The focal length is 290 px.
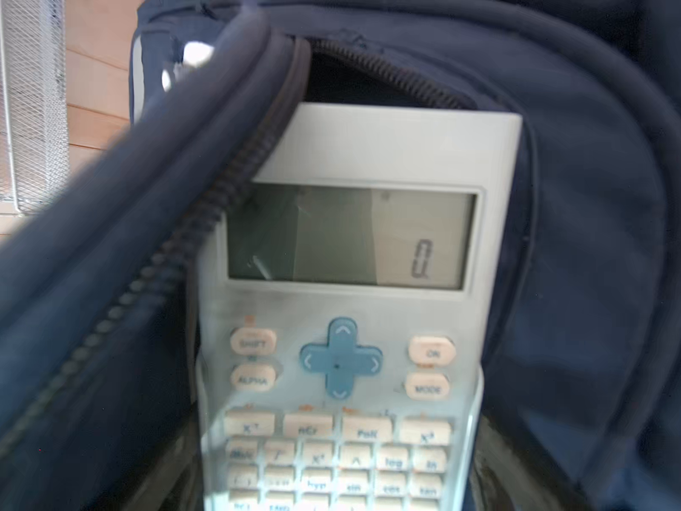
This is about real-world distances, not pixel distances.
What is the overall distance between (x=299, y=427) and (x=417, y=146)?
0.248 ft

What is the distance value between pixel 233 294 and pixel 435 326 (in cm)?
5.3

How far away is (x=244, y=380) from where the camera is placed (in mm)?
78

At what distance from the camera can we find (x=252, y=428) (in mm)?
79

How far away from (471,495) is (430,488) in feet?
0.04

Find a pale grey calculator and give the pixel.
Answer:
[350, 265]

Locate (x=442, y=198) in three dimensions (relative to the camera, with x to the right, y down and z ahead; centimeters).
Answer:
(2.4, -1.3, 6.9)

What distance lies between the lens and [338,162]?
6.7 centimetres

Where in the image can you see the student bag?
[607, 265]

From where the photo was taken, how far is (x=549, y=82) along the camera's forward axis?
7.6cm

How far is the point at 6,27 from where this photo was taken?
0.988 ft

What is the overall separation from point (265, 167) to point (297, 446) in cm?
7.1

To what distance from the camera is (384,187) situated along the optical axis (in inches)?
2.70

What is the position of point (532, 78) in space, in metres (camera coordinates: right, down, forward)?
(0.051, -0.044, 0.076)

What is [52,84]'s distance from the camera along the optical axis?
1.091ft

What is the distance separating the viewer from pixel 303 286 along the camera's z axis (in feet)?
0.24
